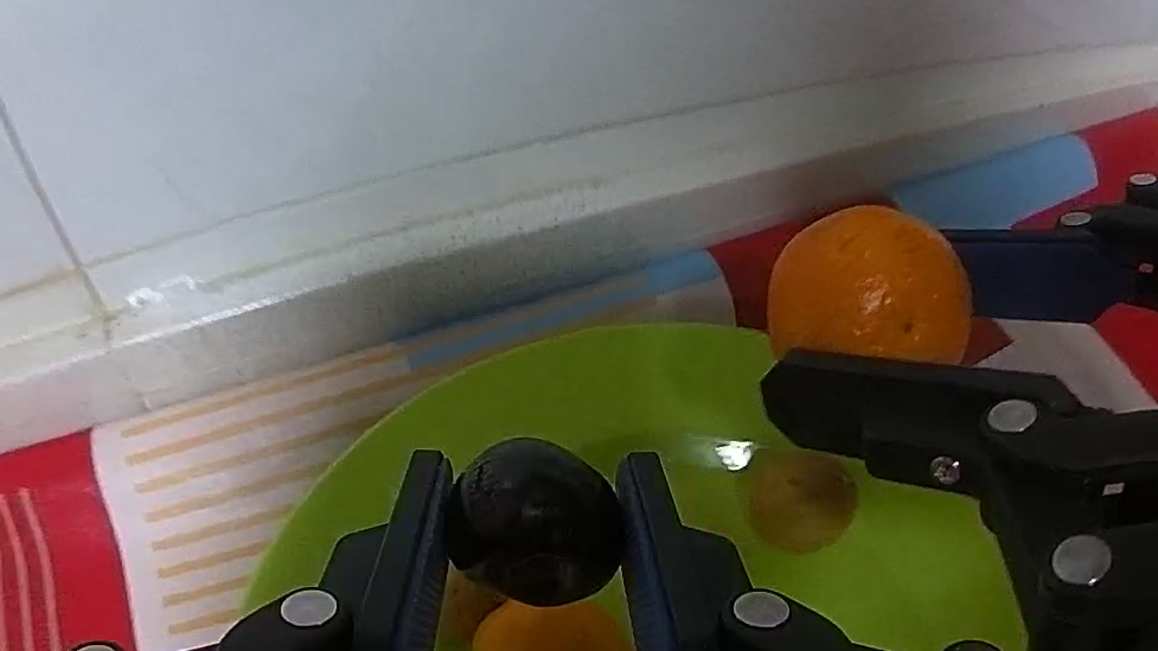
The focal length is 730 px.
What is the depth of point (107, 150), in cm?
15.5
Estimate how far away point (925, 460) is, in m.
0.088
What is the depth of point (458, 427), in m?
0.190
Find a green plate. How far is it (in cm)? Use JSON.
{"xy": [922, 585], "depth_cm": 16.2}
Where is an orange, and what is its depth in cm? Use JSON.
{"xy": [871, 285], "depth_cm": 11.1}
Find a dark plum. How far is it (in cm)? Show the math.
Position in the image: (531, 523)
Edge pixels: (502, 594), (573, 453)
Apparent size = sqrt((573 - 502)^2 + (594 - 453)^2) = 158 px
True size: about 2.3 cm
Distance from the camera = focal length * true size / apparent size = 730 * 2.3 / 158 = 10.6 cm
